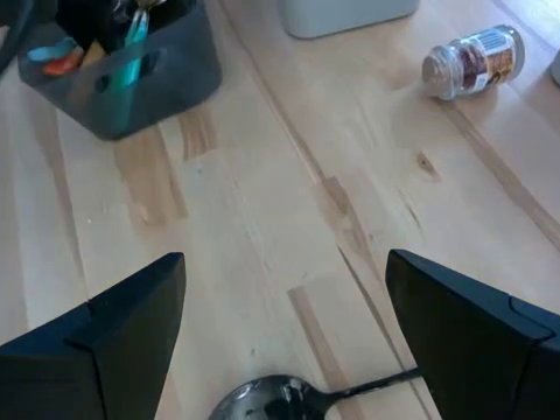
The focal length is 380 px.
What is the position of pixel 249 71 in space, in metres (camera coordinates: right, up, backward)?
(-0.028, 0.122, -0.332)

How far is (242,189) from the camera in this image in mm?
284

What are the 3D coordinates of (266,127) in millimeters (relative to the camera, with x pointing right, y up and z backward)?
(-11, 66, -305)

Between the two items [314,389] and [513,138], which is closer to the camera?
[314,389]

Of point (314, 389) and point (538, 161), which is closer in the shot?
point (314, 389)

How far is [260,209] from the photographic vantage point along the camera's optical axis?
276mm

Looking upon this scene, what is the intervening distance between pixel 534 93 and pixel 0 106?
46.5cm

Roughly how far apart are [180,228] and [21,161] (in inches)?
6.61

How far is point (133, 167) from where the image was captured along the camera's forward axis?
0.302 m

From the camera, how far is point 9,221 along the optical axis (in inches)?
11.53

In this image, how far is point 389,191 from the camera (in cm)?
27.1

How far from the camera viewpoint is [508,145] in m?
0.277

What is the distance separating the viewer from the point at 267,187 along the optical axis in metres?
0.282

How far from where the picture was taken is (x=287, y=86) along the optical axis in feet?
1.050

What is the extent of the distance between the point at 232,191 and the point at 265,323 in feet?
0.326

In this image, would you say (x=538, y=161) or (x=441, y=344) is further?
(x=538, y=161)

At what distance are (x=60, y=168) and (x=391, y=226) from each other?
0.885 ft

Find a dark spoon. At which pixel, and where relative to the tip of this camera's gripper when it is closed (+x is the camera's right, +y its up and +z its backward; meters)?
(266,401), offset (-0.011, -0.087, -0.097)
